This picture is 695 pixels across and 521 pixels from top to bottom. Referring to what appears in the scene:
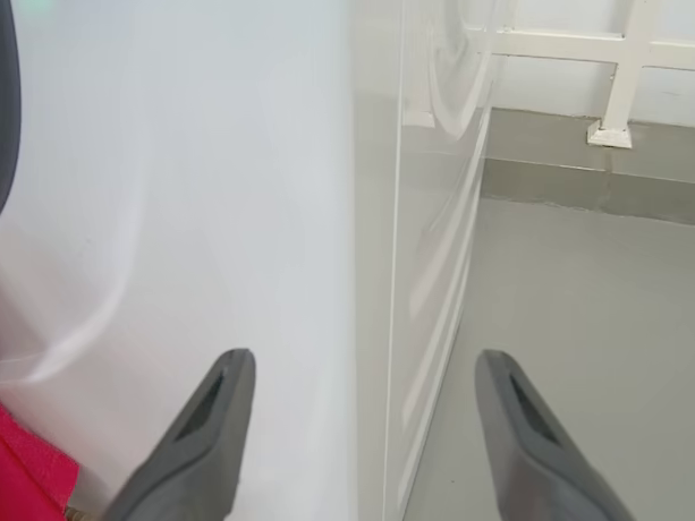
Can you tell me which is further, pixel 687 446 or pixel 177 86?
pixel 687 446

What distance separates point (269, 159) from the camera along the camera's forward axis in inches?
6.21

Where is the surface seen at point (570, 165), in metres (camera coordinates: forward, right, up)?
(0.863, 0.342, 0.146)

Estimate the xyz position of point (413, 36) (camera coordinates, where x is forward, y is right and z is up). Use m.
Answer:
(0.175, 0.020, 0.070)

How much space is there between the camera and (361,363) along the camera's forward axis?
19.8cm

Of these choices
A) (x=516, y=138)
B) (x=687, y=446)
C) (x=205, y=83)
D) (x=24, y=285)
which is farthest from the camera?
(x=516, y=138)

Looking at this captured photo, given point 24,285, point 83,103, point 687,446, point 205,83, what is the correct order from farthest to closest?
point 687,446 → point 24,285 → point 83,103 → point 205,83

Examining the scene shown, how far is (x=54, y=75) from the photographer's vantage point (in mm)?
186

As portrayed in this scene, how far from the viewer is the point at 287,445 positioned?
0.233m

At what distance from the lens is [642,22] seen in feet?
2.596

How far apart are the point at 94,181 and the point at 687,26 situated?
3.137 ft

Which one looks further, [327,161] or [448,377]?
[448,377]

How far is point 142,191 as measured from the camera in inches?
7.27

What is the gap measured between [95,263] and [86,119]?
63mm

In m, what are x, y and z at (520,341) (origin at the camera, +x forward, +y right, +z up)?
(0.644, 0.199, -0.095)

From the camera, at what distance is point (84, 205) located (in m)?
0.215

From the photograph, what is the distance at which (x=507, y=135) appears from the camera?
931 millimetres

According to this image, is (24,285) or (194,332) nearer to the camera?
(194,332)

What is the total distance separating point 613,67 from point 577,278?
0.385m

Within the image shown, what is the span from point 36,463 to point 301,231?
0.236m

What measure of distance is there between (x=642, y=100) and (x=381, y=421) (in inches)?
37.65

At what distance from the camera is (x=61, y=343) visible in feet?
0.854
